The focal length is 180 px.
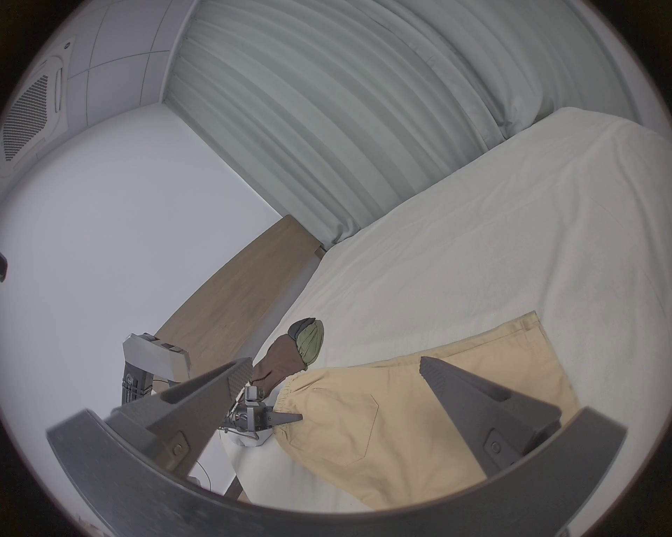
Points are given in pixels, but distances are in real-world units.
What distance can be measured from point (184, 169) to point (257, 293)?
46.53 inches

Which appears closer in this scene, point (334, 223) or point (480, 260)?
point (480, 260)

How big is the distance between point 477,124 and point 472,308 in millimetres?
1002

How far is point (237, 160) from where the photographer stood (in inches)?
49.26

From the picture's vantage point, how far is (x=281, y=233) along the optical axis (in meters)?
1.367

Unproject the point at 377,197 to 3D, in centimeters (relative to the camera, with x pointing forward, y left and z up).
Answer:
(114.1, -27.7, 47.3)

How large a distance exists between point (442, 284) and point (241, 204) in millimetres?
1469

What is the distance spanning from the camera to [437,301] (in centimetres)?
34.9

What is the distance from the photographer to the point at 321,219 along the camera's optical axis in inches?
55.23

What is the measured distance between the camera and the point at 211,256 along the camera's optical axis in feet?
3.379

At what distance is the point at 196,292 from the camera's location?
0.857m

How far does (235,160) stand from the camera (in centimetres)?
125.8

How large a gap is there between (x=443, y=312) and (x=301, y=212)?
1.311 m

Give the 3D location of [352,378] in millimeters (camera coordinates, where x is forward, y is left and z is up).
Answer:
(324, -34, -215)

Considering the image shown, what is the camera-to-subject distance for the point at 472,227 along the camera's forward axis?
0.419 m

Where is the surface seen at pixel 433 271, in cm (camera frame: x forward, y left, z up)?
(42.8, -24.8, -0.5)

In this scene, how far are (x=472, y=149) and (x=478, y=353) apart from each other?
43.36 inches

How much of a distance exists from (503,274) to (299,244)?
1.337 m

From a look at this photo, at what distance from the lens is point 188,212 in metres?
1.013

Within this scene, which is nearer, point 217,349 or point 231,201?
point 217,349

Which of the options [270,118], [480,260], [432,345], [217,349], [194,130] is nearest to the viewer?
[432,345]

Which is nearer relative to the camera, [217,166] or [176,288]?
[176,288]

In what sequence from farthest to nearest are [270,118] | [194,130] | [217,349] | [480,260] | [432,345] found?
[194,130], [270,118], [217,349], [480,260], [432,345]
